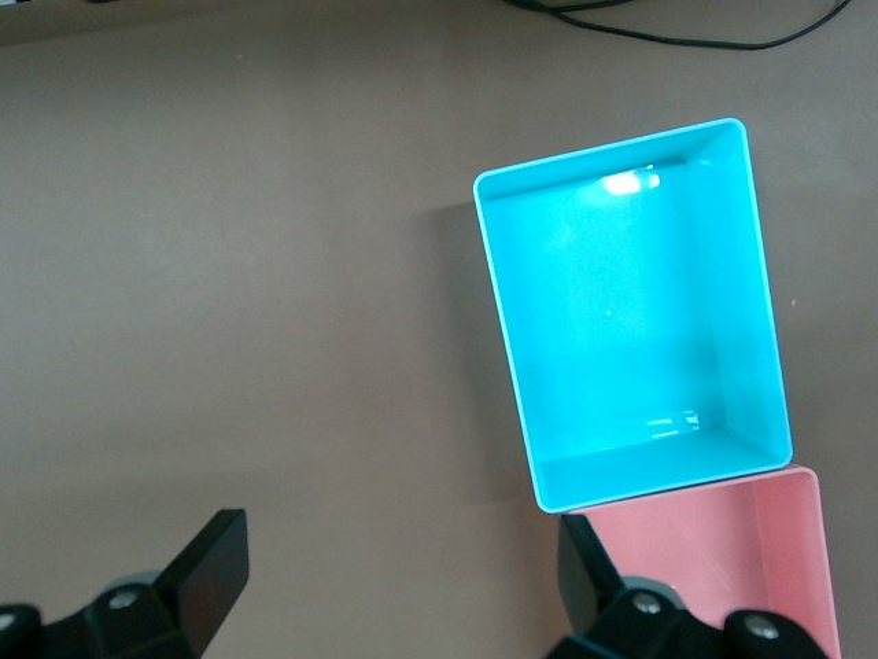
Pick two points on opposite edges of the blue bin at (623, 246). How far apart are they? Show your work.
Actual size ≈ 32.2 cm
Opposite edges: (606, 145), (674, 486)
Size in pixels = √((674 − 606)² + (486 − 145)²) = 348 px
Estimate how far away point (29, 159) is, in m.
0.579
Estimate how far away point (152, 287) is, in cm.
58.9
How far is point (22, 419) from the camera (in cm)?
60.7
